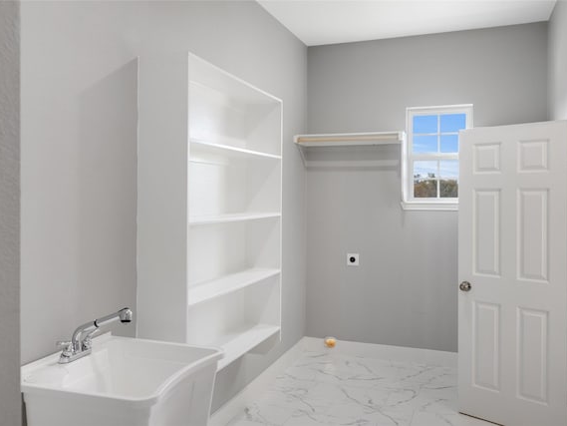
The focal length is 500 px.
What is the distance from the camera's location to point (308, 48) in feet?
15.6

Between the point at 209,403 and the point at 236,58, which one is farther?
the point at 236,58

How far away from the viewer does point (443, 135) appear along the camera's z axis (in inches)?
173

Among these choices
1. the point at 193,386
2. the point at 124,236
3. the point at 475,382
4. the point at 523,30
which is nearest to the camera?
the point at 193,386

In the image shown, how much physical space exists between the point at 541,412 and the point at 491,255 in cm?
100

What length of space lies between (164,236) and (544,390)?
2534mm

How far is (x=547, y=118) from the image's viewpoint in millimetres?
3997

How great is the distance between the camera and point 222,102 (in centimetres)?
307

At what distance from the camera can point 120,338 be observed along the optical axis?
204 cm

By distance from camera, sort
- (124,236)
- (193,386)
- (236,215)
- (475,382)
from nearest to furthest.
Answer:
(193,386)
(124,236)
(236,215)
(475,382)

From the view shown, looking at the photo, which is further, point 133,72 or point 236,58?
point 236,58

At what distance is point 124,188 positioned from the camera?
2.17 m

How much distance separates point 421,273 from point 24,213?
348 cm

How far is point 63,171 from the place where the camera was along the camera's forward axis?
1844 millimetres

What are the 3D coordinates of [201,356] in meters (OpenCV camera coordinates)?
(-0.31, 0.55, 1.91)

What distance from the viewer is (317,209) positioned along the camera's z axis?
4.71 meters

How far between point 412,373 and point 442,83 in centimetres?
246

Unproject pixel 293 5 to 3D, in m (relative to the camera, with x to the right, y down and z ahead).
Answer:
(0.07, -1.53, 3.70)

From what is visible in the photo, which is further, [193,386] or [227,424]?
[227,424]

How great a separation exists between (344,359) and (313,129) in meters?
2.13

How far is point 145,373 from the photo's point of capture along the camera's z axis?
76.0 inches

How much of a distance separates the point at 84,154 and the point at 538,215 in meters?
2.64

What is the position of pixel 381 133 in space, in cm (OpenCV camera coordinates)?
(83, -68, 426)
